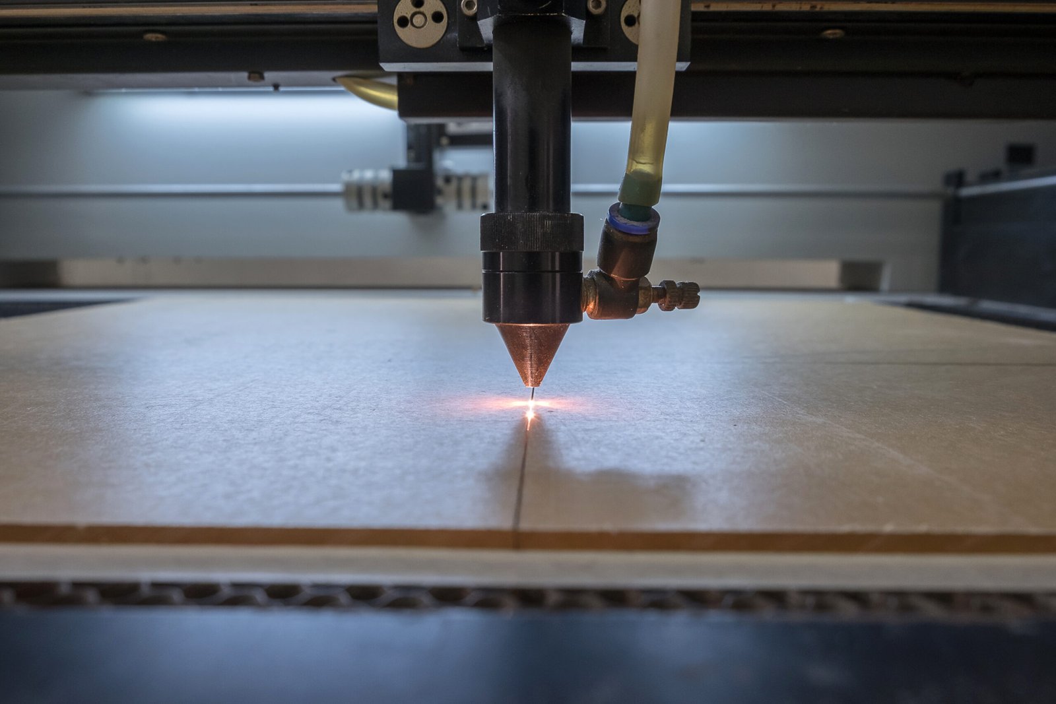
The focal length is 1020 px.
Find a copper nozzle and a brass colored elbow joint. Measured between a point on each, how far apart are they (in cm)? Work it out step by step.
Copper nozzle: at (532, 348), depth ≈ 31.2 cm
Brass colored elbow joint: at (631, 272), depth ≈ 31.4 cm
Gap across the image ≈ 3.8 cm
Depth gap = 31.4 - 31.2 = 0.2 cm
Distance = √(gap across the image² + depth gap²) = √(3.8² + 0.2²) = 3.8 cm
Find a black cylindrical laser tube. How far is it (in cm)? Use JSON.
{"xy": [531, 181], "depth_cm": 29.5}
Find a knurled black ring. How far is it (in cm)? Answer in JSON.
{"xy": [531, 232], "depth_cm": 29.3}
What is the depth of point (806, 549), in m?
0.225
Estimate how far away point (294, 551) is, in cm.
22.4
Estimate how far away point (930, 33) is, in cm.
37.6
